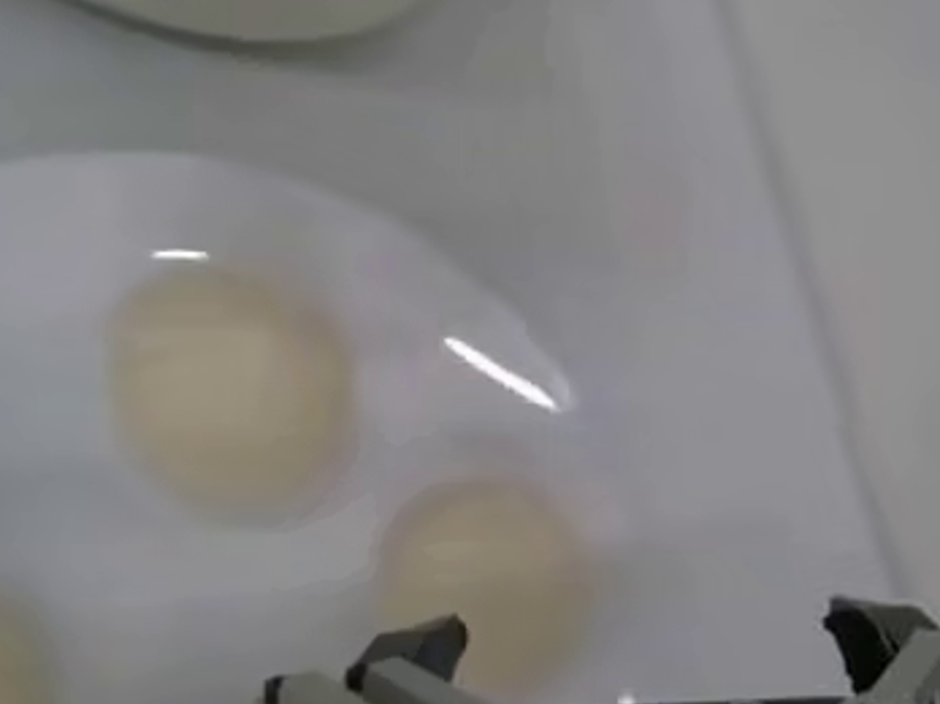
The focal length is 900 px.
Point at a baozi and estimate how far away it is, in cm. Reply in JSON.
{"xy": [234, 388], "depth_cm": 32.1}
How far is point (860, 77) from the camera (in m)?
0.52
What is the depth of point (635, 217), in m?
0.49
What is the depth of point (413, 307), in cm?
36.9
